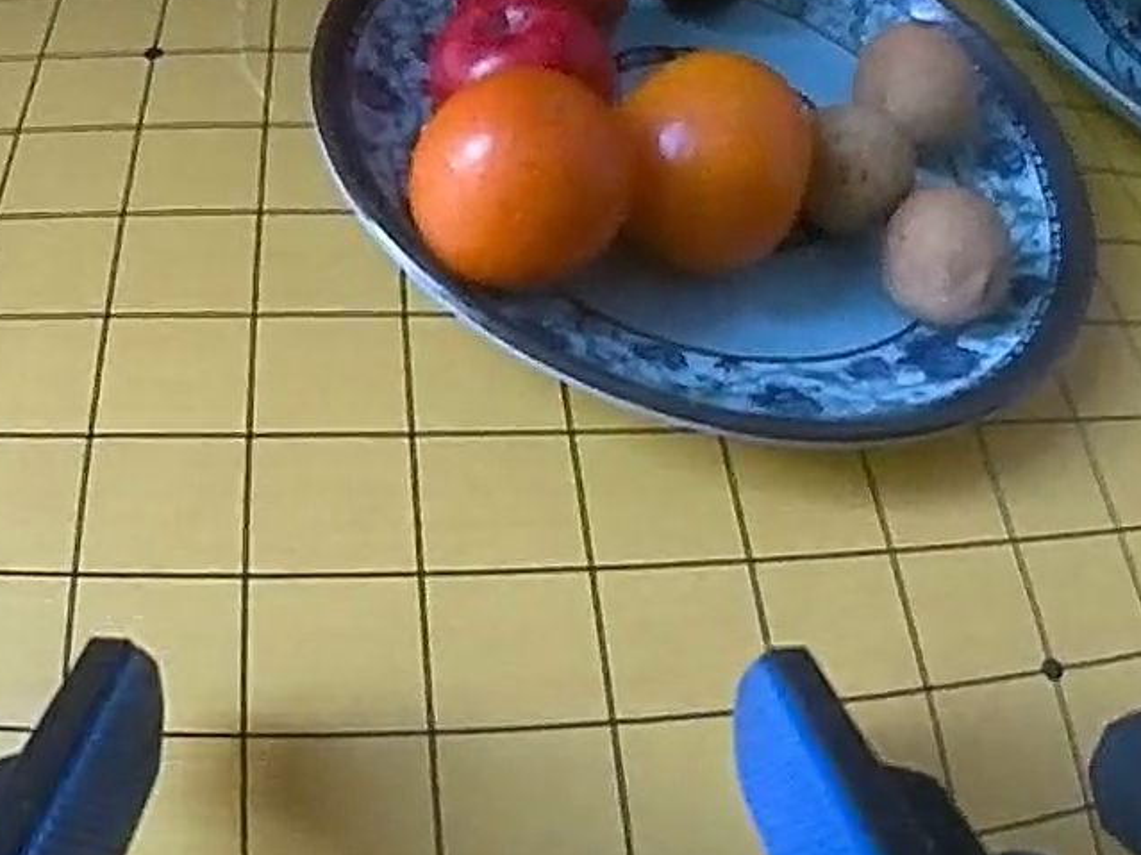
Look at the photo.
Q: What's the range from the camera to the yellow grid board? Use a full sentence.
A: Measured from the camera, the yellow grid board is 16.1 centimeters away.
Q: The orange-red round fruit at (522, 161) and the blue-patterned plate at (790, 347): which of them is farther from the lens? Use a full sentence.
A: In this photo, of the orange-red round fruit at (522, 161) and the blue-patterned plate at (790, 347), the more distant one is the blue-patterned plate.
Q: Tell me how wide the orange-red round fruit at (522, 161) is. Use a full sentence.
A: A gripper closing on the orange-red round fruit at (522, 161) needs an opening of about 3.1 centimeters.
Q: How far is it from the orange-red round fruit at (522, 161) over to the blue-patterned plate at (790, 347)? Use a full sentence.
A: The straight-line distance between the orange-red round fruit at (522, 161) and the blue-patterned plate at (790, 347) is 5.8 centimeters.
